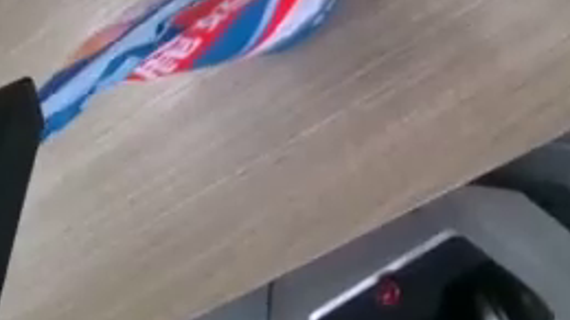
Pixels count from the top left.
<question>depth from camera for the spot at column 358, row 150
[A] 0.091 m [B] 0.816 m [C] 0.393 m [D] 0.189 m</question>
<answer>[C] 0.393 m</answer>
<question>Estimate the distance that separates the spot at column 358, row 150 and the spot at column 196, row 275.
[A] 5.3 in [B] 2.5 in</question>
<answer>[A] 5.3 in</answer>
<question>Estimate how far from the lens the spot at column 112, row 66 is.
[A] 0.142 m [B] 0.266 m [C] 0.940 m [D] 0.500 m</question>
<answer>[B] 0.266 m</answer>
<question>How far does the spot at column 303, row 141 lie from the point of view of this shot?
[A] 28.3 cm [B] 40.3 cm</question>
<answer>[B] 40.3 cm</answer>
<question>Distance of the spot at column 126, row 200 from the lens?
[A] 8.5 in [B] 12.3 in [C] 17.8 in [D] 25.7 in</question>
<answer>[C] 17.8 in</answer>
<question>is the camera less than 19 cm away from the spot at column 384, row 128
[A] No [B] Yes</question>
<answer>[A] No</answer>
